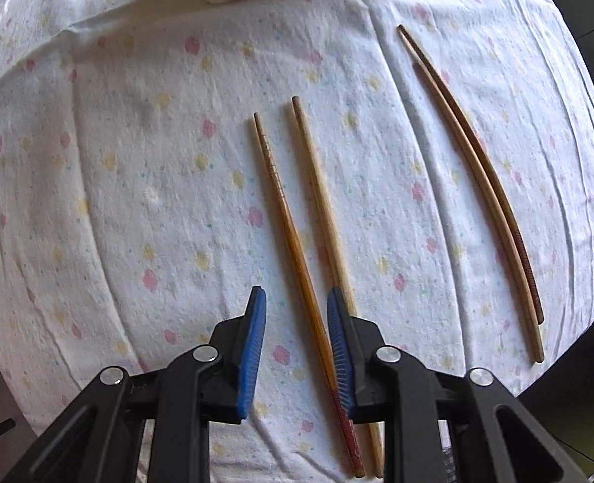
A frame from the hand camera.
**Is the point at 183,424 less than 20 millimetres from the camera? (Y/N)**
N

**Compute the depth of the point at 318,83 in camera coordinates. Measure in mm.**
143 millimetres

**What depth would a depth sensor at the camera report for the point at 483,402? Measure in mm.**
58 millimetres

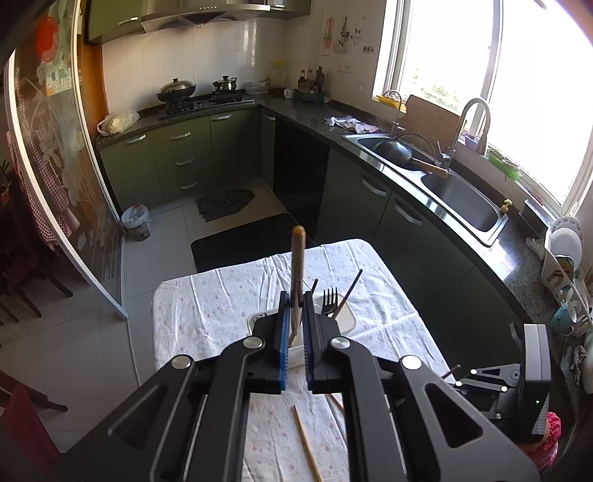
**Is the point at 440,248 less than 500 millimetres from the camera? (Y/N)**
N

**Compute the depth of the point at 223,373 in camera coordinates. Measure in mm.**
62 millimetres

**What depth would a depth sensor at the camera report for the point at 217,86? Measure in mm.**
1452 millimetres

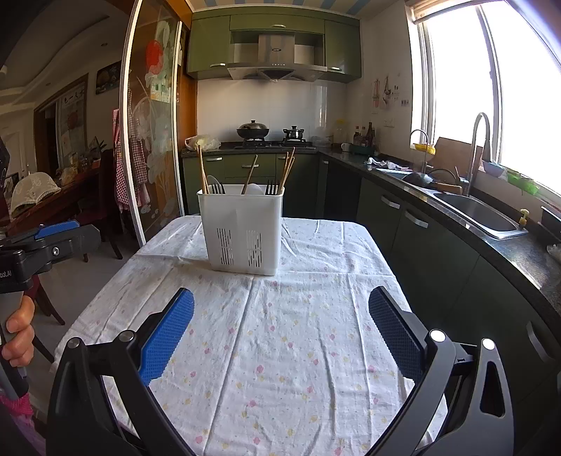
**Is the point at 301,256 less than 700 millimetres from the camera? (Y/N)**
Y

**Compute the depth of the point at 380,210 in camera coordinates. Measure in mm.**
916 millimetres

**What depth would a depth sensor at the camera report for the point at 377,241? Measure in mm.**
959 millimetres

